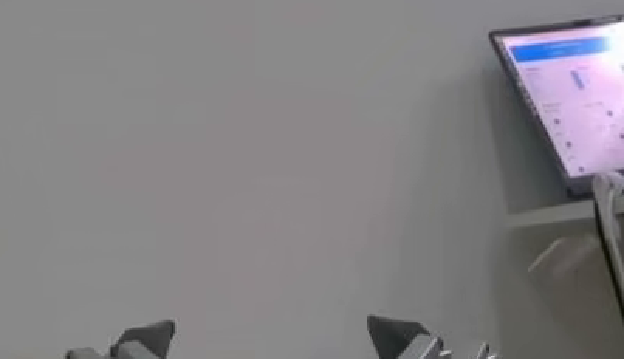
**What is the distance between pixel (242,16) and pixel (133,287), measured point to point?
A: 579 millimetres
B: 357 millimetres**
B: 357 millimetres

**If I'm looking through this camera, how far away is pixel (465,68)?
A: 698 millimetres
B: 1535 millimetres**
A: 698 millimetres

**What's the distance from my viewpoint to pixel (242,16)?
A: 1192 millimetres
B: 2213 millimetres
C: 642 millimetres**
C: 642 millimetres

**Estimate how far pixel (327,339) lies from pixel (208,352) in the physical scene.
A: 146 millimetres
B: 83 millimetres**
A: 146 millimetres

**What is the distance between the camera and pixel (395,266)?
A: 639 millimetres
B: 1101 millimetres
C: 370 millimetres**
A: 639 millimetres

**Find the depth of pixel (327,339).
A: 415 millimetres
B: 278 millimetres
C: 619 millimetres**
C: 619 millimetres

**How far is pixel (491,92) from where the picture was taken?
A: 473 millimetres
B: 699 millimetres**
B: 699 millimetres

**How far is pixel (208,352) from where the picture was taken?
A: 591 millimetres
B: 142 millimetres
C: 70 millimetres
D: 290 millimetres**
A: 591 millimetres

